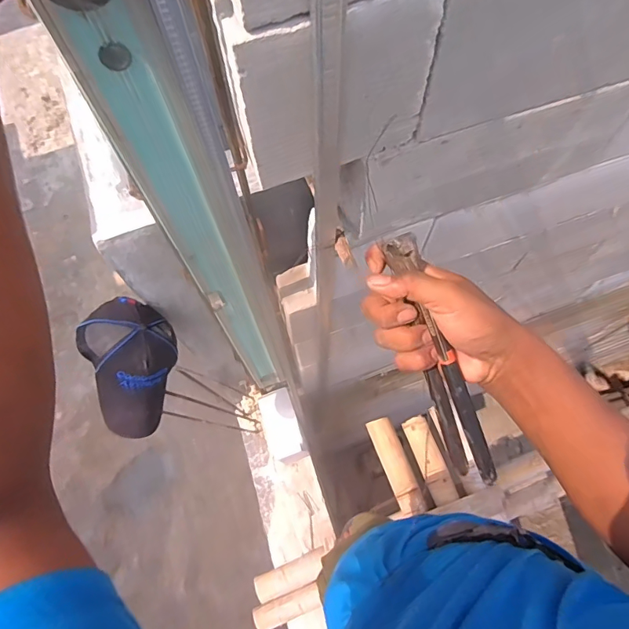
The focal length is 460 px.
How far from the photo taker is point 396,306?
1.275 ft

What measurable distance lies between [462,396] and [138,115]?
0.33m

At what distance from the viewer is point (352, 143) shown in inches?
21.41

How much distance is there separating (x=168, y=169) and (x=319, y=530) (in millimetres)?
1442

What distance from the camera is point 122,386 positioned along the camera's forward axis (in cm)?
91.2

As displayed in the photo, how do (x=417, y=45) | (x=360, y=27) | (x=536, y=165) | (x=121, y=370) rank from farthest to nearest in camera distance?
(x=121, y=370) → (x=536, y=165) → (x=417, y=45) → (x=360, y=27)

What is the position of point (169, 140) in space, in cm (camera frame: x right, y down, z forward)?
(-11.0, -13.2, 34.7)

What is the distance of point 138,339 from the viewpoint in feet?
2.97

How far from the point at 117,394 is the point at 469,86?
82.2cm

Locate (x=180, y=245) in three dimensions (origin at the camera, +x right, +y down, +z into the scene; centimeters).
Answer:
(-13.6, -7.1, 46.5)

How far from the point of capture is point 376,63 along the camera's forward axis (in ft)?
1.53

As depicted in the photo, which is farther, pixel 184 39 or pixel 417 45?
pixel 417 45

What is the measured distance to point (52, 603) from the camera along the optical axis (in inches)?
8.08

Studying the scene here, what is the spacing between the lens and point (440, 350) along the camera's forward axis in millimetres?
377

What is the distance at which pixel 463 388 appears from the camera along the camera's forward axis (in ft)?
1.24

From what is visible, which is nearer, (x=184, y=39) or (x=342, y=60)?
(x=184, y=39)

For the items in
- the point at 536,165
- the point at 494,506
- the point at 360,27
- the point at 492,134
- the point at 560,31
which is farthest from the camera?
the point at 494,506

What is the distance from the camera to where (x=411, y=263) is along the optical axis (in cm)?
37.7

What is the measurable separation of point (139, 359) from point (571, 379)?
0.77 meters

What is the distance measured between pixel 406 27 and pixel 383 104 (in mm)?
87

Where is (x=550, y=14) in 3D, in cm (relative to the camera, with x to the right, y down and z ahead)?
(25.5, -32.4, 49.2)

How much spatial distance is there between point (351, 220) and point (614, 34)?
0.41 metres

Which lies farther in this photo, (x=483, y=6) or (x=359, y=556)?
(x=359, y=556)
